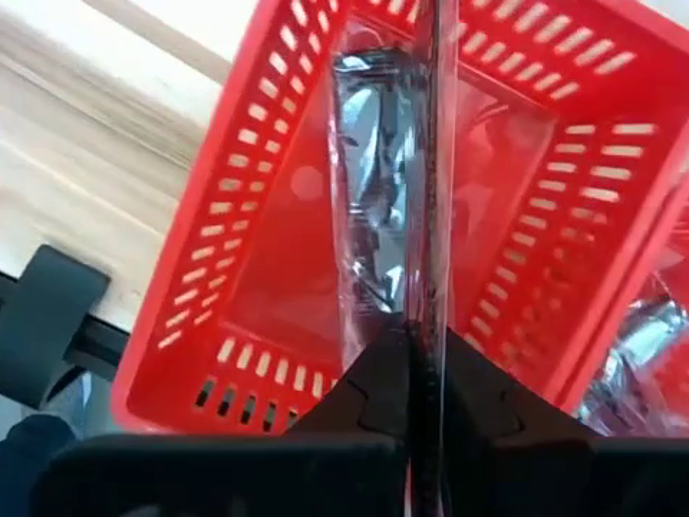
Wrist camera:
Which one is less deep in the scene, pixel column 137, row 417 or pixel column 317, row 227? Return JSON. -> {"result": "pixel column 137, row 417"}
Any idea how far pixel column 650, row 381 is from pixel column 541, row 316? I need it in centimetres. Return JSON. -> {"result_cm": 7.7}
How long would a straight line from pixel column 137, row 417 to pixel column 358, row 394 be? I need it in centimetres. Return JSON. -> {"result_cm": 8.1}
